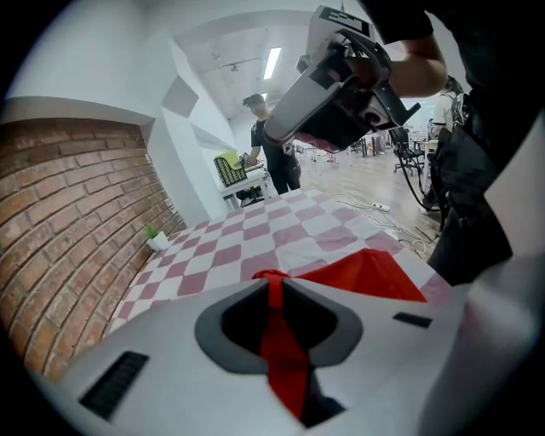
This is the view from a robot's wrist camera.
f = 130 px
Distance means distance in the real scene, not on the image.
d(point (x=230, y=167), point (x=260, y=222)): 101 centimetres
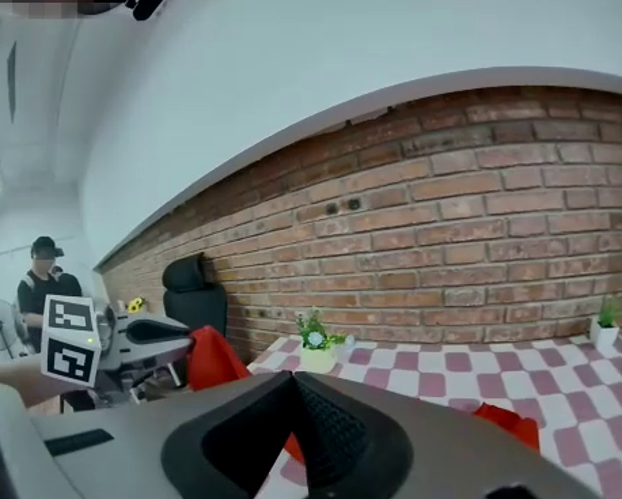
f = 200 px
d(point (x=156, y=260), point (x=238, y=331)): 88 centimetres
